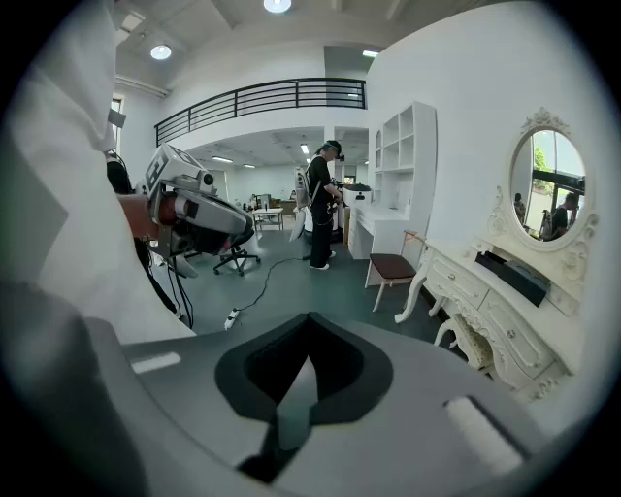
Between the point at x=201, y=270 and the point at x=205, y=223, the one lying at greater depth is the point at x=201, y=270.
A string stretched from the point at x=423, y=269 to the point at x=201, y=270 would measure 2.67 metres.
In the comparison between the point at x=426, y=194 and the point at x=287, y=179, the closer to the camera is the point at x=426, y=194.
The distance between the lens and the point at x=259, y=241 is 2.90 metres.
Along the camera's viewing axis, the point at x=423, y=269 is 0.85 metres out.
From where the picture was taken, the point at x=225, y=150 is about 3.70 metres away.
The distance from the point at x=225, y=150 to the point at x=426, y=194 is 5.10 metres.
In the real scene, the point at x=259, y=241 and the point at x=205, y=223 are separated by 2.89 metres, point to point.
